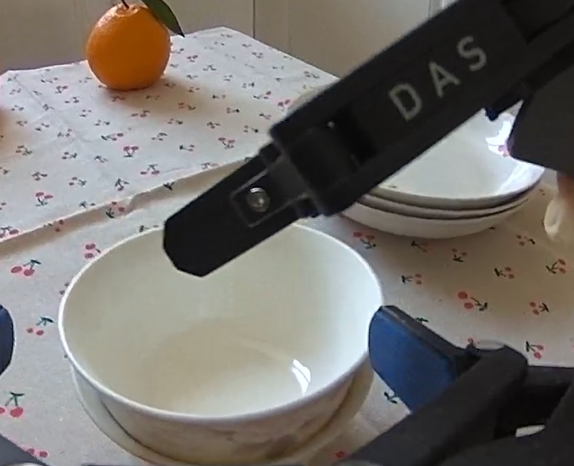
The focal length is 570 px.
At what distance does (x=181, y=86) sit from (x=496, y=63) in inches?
18.28

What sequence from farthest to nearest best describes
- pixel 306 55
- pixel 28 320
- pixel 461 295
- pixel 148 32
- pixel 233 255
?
pixel 306 55 > pixel 148 32 > pixel 461 295 > pixel 28 320 > pixel 233 255

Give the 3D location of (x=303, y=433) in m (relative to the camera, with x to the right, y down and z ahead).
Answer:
(0.006, 0.061, 0.167)

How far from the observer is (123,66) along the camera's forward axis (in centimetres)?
49.0

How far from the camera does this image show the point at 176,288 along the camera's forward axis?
0.223m

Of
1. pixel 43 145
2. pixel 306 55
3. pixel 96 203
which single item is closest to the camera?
pixel 96 203

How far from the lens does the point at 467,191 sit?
0.378 metres

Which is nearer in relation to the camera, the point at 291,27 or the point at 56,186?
the point at 56,186

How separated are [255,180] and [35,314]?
0.196 metres

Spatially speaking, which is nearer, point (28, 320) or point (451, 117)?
point (451, 117)

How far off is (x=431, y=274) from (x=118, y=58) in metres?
0.337

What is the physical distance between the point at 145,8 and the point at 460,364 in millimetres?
474

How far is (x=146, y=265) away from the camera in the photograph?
217 mm

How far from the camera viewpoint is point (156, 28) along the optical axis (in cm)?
49.0

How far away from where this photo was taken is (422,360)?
11.4cm

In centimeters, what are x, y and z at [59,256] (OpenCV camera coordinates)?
(-13.2, 1.5, 31.5)

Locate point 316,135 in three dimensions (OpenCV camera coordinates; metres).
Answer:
(0.006, -0.019, 0.111)

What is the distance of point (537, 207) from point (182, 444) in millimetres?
320

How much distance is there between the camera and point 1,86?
50.8cm

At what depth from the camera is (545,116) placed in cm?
14.0

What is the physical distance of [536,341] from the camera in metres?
0.281

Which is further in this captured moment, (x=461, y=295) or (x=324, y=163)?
(x=461, y=295)
